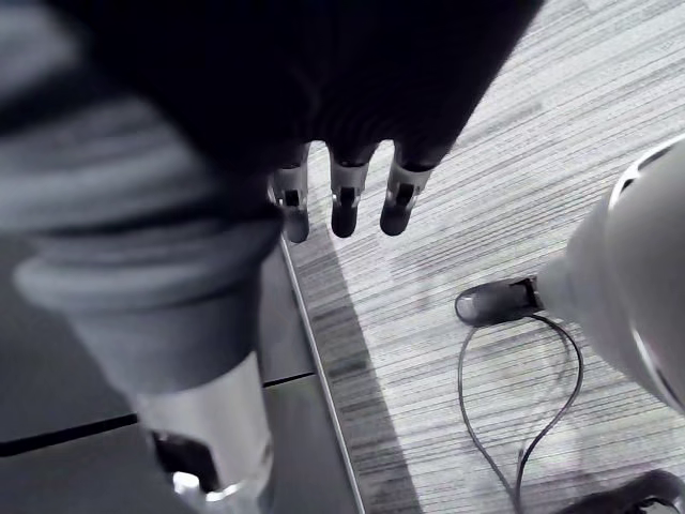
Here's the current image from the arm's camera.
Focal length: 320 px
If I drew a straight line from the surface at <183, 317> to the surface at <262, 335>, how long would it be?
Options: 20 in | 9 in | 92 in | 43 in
9 in
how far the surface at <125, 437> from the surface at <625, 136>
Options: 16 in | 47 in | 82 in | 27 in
27 in
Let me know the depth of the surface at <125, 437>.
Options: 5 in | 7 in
7 in
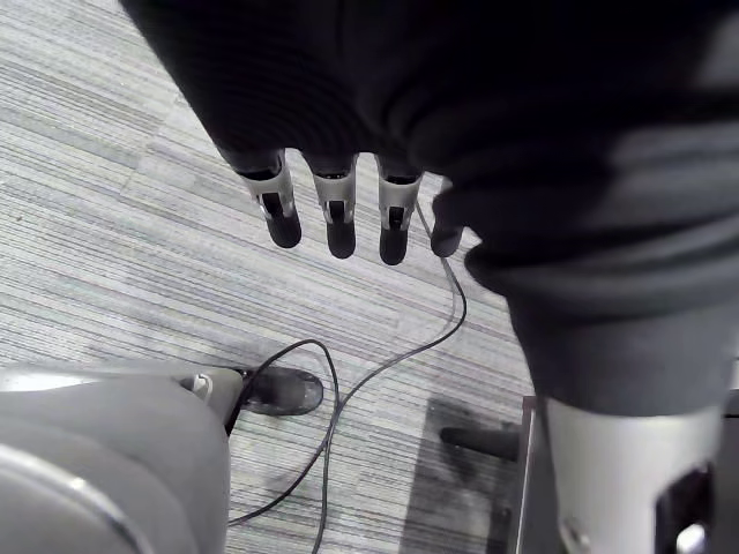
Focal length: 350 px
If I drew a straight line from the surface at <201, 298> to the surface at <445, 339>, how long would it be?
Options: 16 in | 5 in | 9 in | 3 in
16 in
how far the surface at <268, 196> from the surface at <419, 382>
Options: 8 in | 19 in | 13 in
19 in
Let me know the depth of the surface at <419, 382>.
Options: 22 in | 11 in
22 in
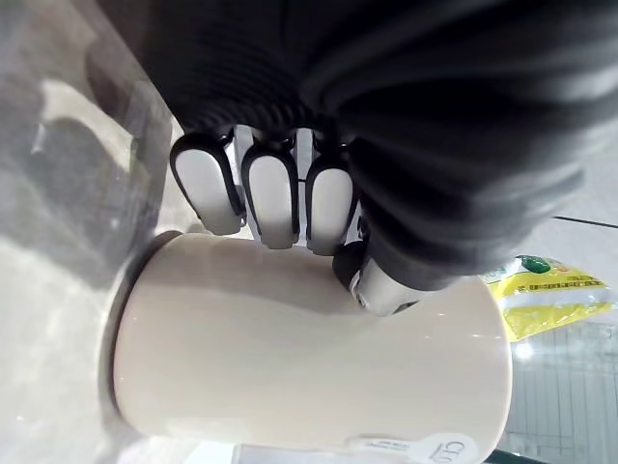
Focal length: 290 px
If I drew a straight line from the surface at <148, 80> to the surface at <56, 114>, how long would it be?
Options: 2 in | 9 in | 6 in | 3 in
2 in
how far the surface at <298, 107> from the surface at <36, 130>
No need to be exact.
3 in
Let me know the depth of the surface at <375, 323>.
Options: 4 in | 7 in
4 in
